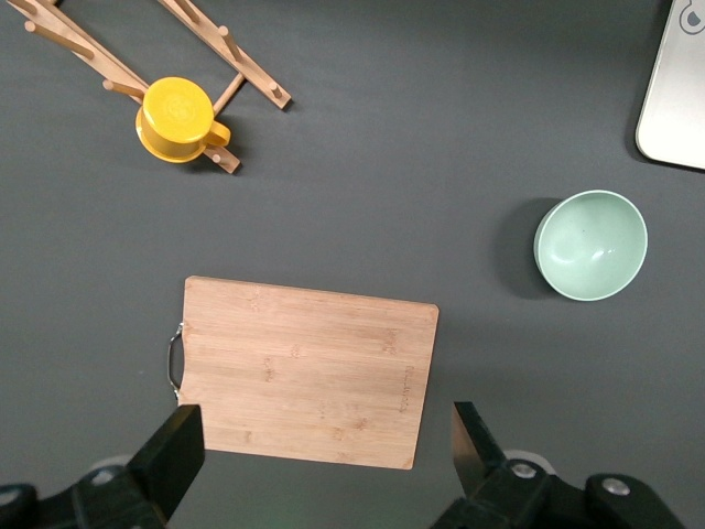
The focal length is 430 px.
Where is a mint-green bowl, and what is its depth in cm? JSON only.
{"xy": [590, 245], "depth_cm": 55.8}
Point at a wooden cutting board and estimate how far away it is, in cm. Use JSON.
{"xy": [304, 368], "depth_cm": 57.2}
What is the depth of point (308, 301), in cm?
55.8
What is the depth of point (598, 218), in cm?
54.5
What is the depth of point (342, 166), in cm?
54.5
